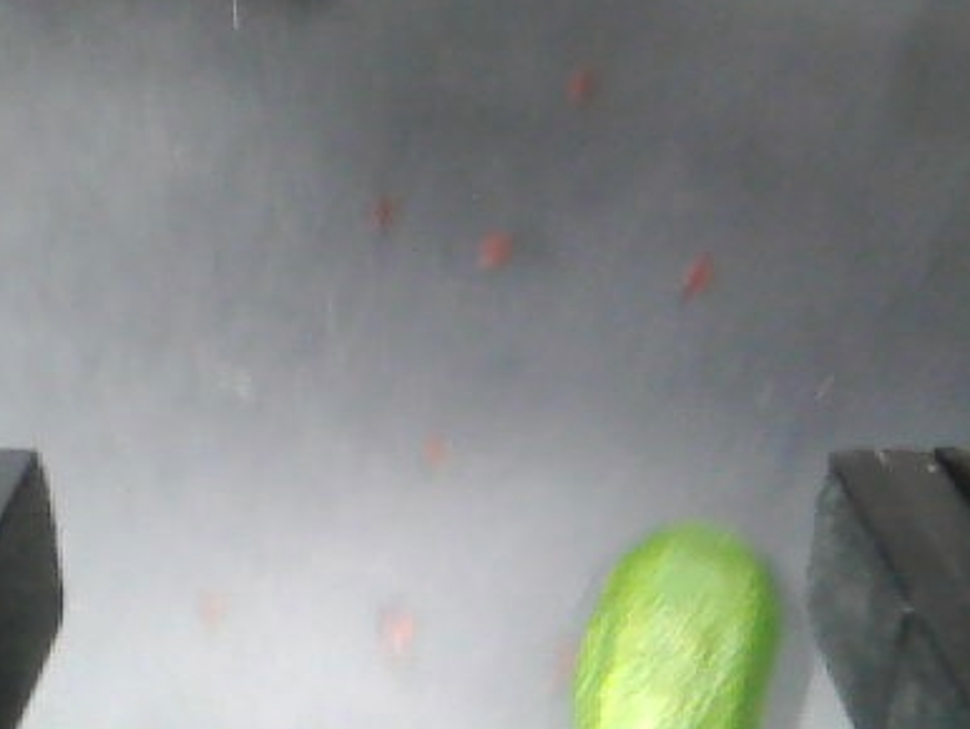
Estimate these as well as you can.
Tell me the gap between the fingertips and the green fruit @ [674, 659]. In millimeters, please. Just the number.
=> 240
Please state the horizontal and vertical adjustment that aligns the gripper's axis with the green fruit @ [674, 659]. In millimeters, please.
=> right by 67, then down by 162
